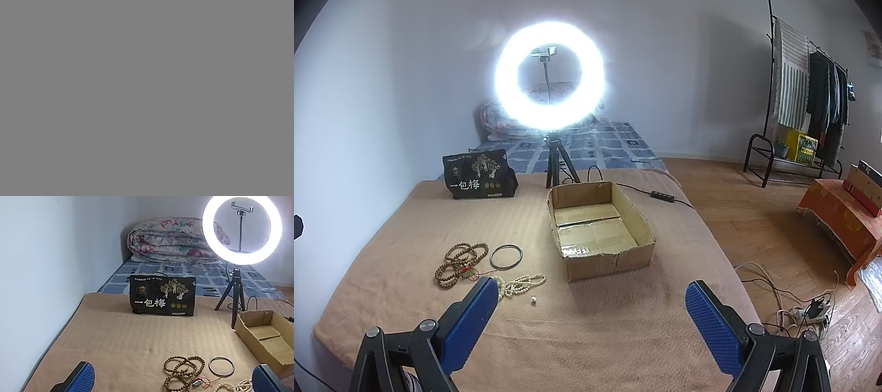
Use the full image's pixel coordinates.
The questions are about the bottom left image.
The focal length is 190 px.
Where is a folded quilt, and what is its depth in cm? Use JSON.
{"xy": [171, 242], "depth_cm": 130.2}
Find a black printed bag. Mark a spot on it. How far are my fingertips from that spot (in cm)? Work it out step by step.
Where the fingertips would meet: at (171, 360), depth ≈ 13.1 cm
Black printed bag: at (162, 300), depth ≈ 67.5 cm
Ahead = object depth − fingertip depth = 67.5 − 13.1 = 54.4 cm
Right of the fingertips ≈ -3.1 cm
Down from the fingertips ≈ -7.1 cm
Distance = √(ahead² + right² + down²) = √(54.4² + (-3.1)² + (-7.1)²) = 54.9 cm
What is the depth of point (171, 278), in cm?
64.4
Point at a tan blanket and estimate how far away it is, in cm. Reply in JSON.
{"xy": [122, 350], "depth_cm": 51.9}
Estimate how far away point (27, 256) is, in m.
0.390
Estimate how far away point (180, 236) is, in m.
1.276
